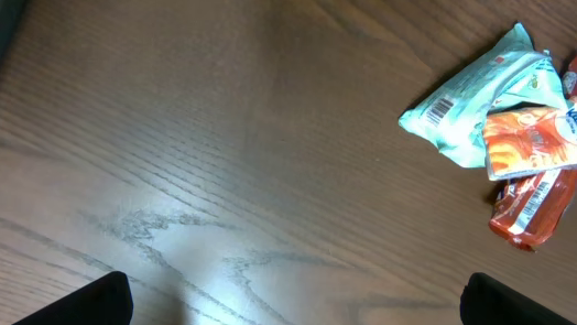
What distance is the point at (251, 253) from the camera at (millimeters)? Estimated at 307 mm.
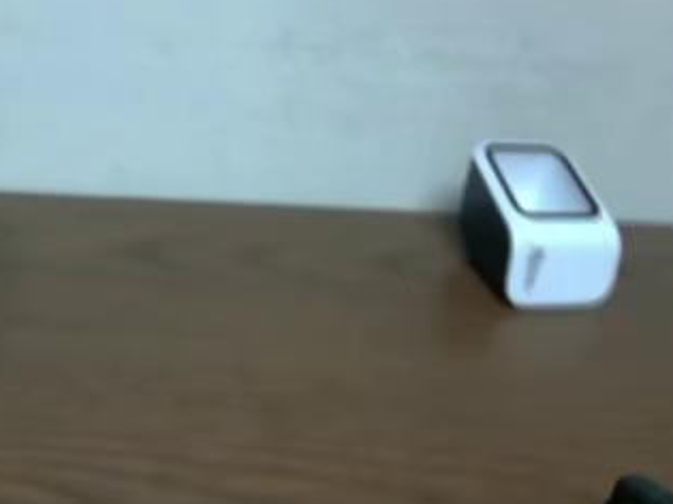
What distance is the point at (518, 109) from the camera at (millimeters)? Estimated at 632 mm.
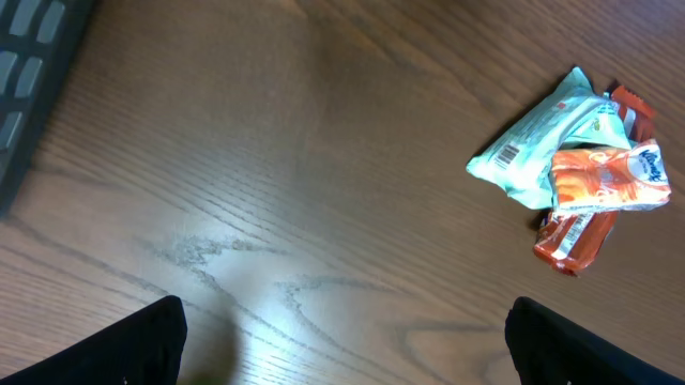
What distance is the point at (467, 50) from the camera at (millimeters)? Estimated at 290 mm.
